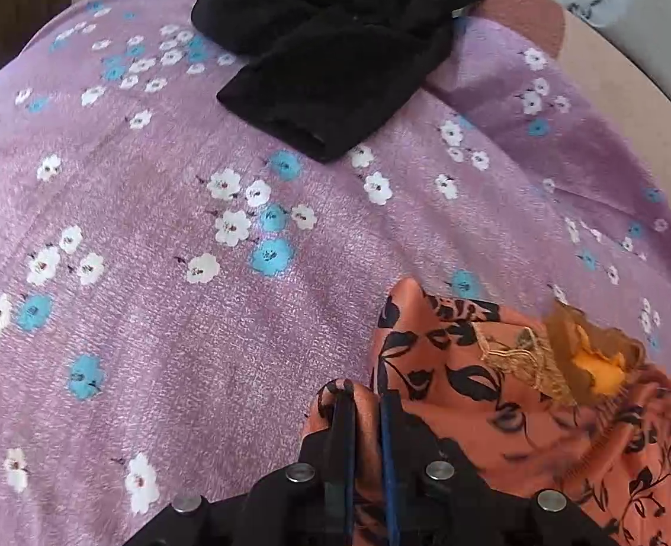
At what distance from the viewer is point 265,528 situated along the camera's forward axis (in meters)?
0.06

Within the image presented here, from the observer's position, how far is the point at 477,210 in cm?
28.2

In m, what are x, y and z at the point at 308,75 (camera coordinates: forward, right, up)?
(0.262, -0.024, 0.160)

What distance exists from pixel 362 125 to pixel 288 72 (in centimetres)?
7.5

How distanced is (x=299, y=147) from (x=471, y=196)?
0.479 feet

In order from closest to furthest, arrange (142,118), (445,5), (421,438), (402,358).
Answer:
(421,438) → (402,358) → (142,118) → (445,5)

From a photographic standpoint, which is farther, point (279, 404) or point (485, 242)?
point (485, 242)

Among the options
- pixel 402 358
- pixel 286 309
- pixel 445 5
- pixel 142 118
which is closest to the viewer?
pixel 402 358

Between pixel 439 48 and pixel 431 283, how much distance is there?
264mm

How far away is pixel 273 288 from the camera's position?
199 mm

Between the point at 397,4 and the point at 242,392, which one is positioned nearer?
the point at 242,392

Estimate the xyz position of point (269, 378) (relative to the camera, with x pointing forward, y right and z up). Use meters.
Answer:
(0.171, -0.033, -0.051)

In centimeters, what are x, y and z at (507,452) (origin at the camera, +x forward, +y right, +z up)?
(16.2, 9.2, -9.5)

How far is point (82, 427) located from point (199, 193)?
0.15m

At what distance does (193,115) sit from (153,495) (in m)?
0.26

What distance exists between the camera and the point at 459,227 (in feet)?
0.89

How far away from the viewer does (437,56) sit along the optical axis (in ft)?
1.05

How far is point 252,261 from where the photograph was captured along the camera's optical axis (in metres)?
0.20

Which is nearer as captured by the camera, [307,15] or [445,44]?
[307,15]

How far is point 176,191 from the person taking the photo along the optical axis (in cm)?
21.3

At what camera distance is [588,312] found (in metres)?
0.27

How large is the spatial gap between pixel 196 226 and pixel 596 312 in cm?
33.7

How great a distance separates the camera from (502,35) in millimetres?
297
